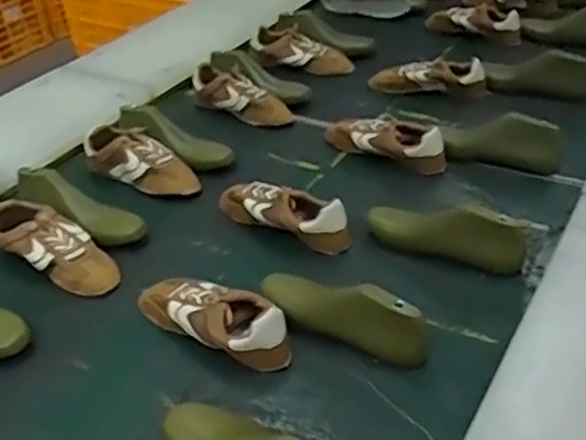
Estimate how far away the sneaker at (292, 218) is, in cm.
102.2
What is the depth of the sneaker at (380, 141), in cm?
119.0
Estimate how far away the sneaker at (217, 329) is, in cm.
85.9
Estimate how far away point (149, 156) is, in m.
1.103
